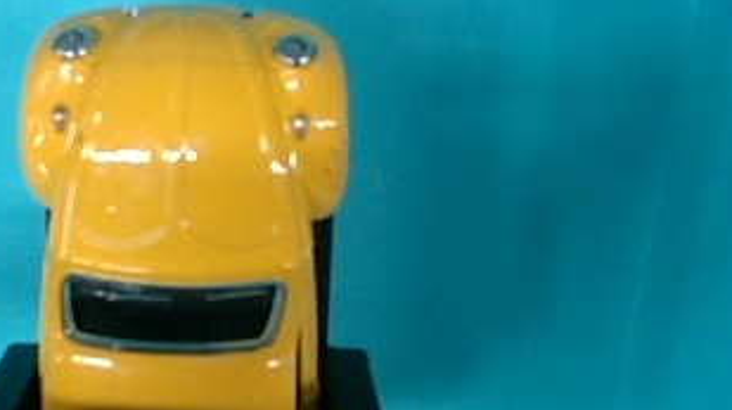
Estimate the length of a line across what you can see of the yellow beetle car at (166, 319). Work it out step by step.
Physical size ≈ 4.0 cm
Endpoints: (41, 319), (323, 319)
Size in the image = 323 − 41 = 282 px
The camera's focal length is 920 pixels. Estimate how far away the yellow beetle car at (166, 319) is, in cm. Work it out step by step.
Distance = focal length × physical size ÷ size in the image = 920 × 4.0 ÷ 282 = 13.0 cm
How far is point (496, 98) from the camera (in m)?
0.218
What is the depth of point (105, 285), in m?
0.127
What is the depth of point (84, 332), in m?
0.127
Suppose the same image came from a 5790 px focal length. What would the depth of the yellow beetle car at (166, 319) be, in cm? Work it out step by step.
Distance = focal length × physical size ÷ size in the image = 5790 × 4.0 ÷ 282 = 82.1 cm
